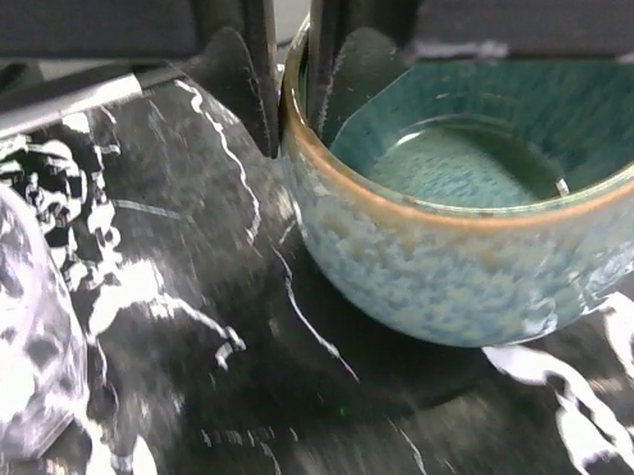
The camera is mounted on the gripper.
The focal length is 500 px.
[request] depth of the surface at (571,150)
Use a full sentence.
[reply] The surface at (571,150) lies at roughly 0.158 m from the camera.
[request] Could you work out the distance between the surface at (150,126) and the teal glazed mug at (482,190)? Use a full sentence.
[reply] The distance of the surface at (150,126) from the teal glazed mug at (482,190) is about 0.135 m.
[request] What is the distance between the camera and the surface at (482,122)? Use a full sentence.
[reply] By my estimate, the surface at (482,122) is 0.177 m from the camera.
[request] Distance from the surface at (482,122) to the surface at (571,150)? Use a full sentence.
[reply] The straight-line distance between the surface at (571,150) and the surface at (482,122) is 0.031 m.
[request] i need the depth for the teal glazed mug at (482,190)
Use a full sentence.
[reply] By my estimate, the teal glazed mug at (482,190) is 0.170 m from the camera.
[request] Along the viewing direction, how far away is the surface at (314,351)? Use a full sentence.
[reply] The camera is separated from the surface at (314,351) by 0.171 m.
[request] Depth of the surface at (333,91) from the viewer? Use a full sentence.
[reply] From the viewpoint of this photo, the surface at (333,91) is 0.093 m away.
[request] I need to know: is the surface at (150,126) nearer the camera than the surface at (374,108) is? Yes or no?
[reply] No.
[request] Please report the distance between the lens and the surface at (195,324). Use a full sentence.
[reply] The camera sees the surface at (195,324) at a depth of 0.170 m.
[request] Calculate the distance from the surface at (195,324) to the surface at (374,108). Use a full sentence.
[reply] The direct distance between the surface at (195,324) and the surface at (374,108) works out to 0.096 m.
